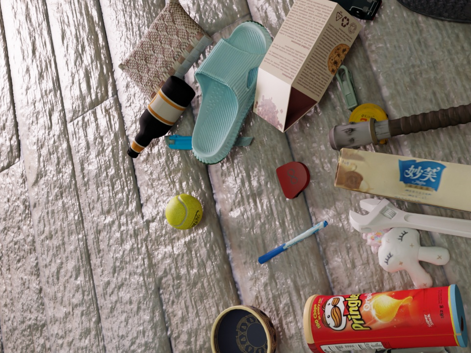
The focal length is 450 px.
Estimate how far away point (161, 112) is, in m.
0.85
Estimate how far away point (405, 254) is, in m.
0.64
